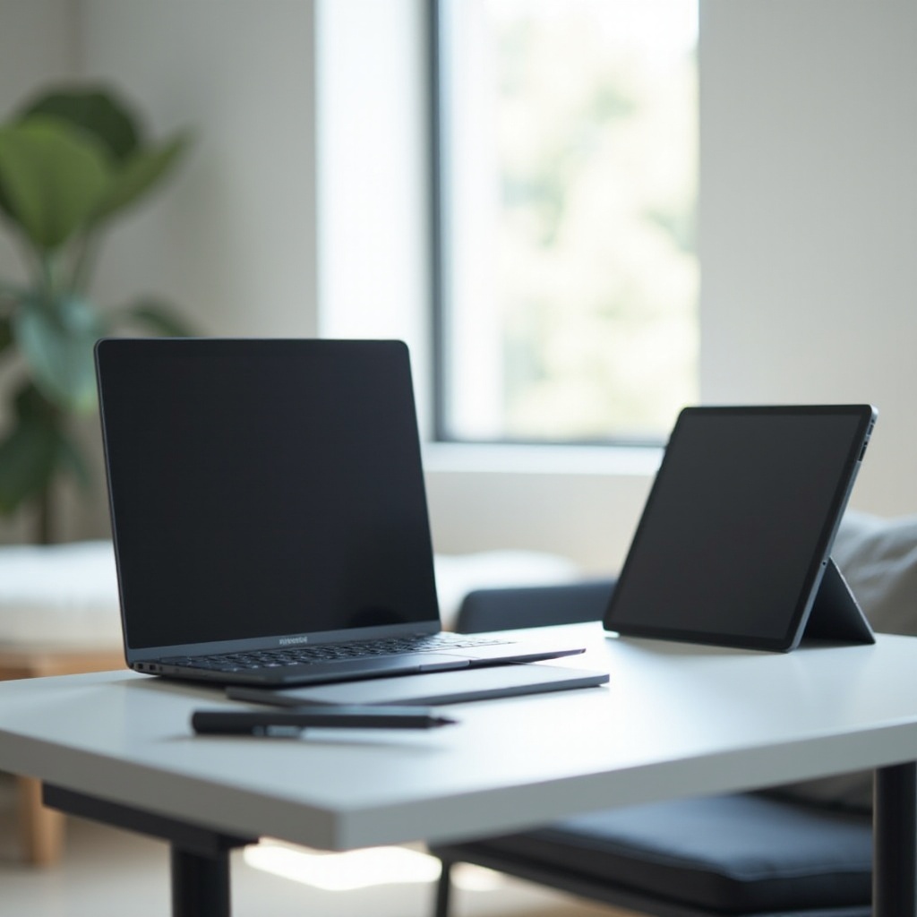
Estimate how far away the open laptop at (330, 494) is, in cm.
205.8
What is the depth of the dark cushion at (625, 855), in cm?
237.0
